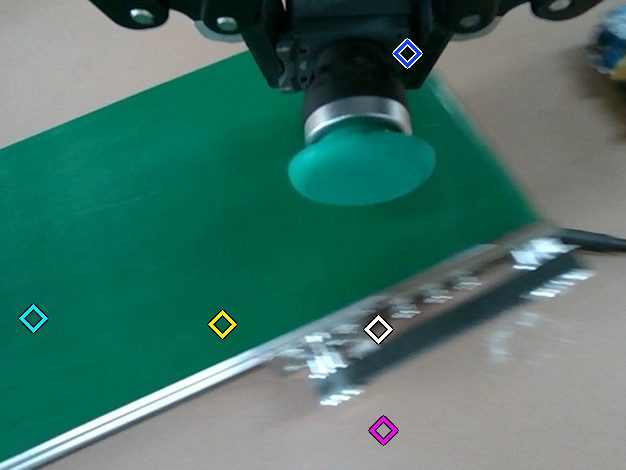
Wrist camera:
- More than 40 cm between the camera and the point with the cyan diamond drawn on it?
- no
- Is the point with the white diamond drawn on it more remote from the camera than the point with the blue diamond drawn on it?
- yes
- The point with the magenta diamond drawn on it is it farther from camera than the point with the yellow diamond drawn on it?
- yes
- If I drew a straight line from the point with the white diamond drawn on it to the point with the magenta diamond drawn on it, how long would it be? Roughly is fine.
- The distance separating the point with the white diamond drawn on it and the point with the magenta diamond drawn on it is roughly 6 cm.
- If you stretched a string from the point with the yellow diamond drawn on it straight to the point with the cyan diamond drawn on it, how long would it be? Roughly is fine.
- The Euclidean distance from the point with the yellow diamond drawn on it to the point with the cyan diamond drawn on it measures 8 cm.
